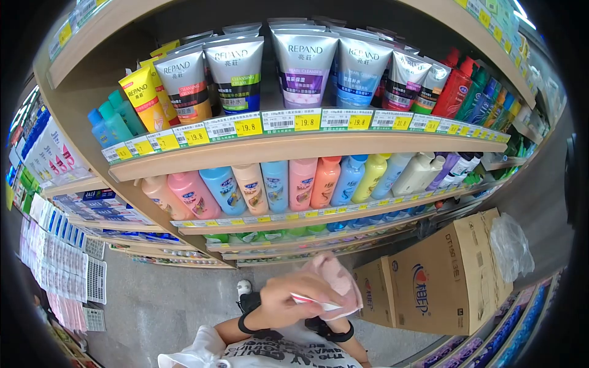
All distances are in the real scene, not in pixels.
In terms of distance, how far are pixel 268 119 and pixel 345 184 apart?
0.282m

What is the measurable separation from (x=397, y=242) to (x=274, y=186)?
1.270 meters

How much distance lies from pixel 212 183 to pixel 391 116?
38.6 centimetres

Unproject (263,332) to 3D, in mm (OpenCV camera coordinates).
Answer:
(-48, 245, 231)

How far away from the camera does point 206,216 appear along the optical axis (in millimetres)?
489

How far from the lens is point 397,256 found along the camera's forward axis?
792mm

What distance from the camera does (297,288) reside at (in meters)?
0.165

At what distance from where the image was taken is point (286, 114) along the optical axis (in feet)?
0.780

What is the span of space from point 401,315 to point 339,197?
2.498 ft

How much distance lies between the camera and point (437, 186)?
22.32 inches

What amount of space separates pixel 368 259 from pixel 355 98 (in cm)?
158.3

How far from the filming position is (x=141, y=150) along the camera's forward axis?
0.775 ft

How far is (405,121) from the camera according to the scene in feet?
0.866

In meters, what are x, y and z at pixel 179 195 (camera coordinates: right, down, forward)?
(-0.268, 0.033, 0.386)

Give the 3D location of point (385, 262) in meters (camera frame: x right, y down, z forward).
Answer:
(0.503, 0.441, 0.868)

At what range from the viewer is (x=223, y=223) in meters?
0.511

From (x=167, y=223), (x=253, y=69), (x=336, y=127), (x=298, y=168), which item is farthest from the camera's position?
(x=167, y=223)

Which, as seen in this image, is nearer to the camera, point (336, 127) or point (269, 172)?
point (336, 127)

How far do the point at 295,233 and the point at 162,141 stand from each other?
0.599 m

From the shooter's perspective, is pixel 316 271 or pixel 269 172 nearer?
pixel 316 271

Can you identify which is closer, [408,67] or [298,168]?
[408,67]

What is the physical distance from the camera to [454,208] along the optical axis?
886mm

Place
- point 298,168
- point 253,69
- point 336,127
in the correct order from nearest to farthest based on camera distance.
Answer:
point 253,69
point 336,127
point 298,168
